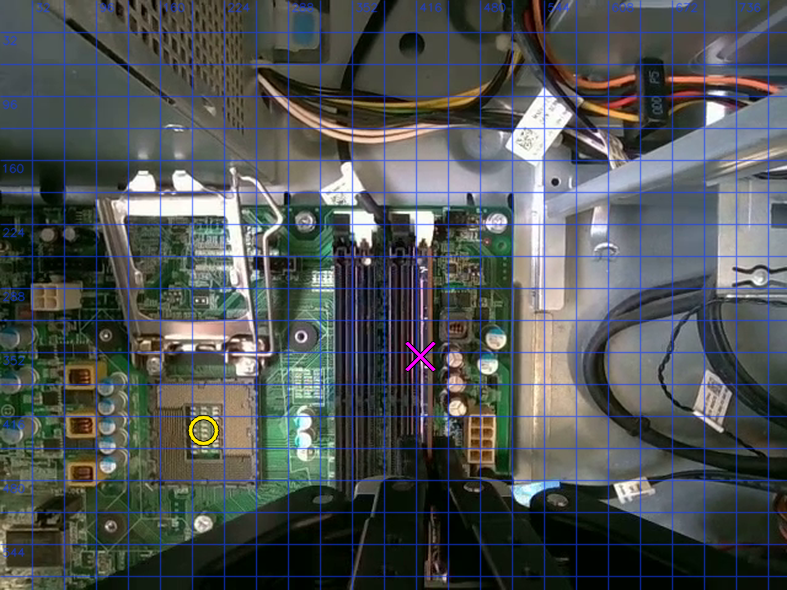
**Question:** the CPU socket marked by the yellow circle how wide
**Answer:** About 40 mm

